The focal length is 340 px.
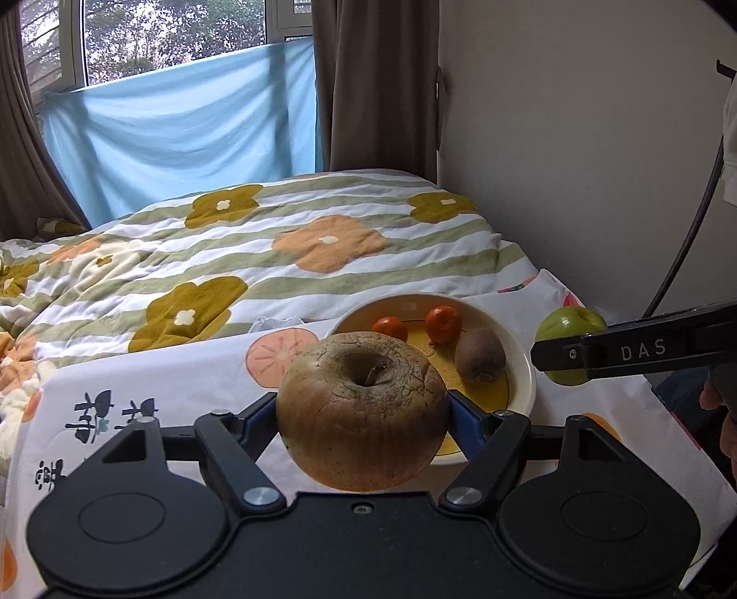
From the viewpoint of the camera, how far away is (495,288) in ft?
2.40

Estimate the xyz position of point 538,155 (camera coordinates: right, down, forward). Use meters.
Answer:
(0.533, -0.498, 0.859)

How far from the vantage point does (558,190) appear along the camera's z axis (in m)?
0.83

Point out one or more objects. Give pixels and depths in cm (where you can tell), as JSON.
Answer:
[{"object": "cream bowl", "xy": [523, 363]}, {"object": "brownish red apple", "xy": [363, 409], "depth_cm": 11.4}]

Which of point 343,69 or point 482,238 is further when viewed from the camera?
point 343,69

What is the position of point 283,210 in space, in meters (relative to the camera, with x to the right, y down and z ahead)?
(-0.249, -0.344, 1.024)

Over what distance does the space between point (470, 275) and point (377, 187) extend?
56.4cm

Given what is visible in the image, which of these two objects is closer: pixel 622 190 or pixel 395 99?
pixel 622 190

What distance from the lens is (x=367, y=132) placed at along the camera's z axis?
4.332 ft

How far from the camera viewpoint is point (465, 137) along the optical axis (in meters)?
1.17

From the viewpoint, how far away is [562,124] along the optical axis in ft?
2.37

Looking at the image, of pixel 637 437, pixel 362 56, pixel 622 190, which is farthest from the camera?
pixel 362 56

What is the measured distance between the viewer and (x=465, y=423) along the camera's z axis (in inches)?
4.58

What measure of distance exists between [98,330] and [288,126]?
3.888 feet

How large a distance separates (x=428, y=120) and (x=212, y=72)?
96.8cm

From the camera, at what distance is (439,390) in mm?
126

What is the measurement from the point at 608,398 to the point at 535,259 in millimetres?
828

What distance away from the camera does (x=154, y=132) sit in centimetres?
114.4
